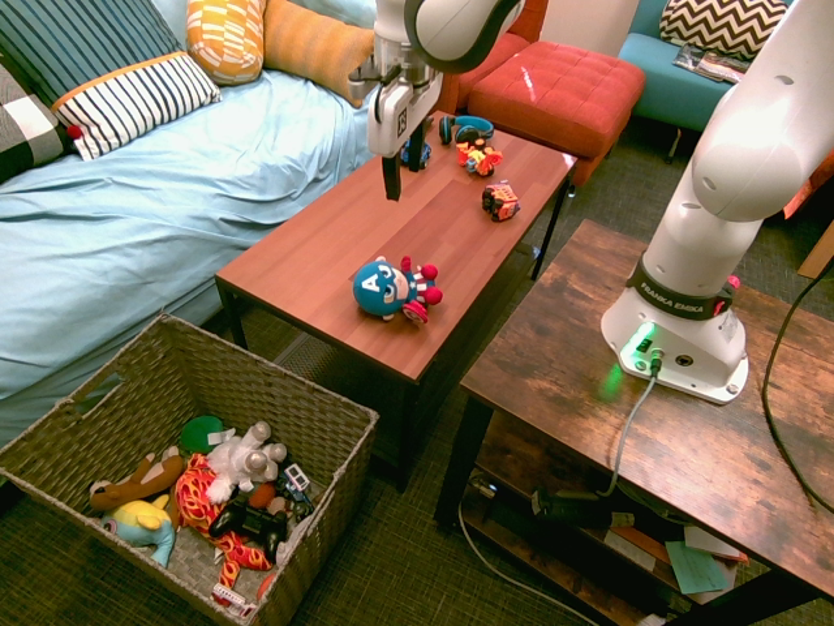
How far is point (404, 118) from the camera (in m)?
0.66
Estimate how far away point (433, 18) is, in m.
0.49
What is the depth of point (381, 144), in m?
0.65
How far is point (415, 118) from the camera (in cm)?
70.1
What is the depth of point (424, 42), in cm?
51.5
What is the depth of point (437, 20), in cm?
49.4
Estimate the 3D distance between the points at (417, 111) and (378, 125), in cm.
9.6
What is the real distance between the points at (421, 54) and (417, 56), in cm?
9.5
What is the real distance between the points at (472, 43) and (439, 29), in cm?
3.5
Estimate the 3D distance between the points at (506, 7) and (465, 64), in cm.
6.5
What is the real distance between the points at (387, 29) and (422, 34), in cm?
12.0
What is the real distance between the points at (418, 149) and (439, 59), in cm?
27.3
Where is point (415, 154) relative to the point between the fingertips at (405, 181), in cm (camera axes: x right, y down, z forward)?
1.4, -4.5, 0.6
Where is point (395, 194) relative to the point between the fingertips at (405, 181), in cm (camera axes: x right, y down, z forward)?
-1.5, 2.9, -3.8
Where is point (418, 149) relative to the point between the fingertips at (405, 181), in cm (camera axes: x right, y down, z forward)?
2.0, -5.0, -0.3
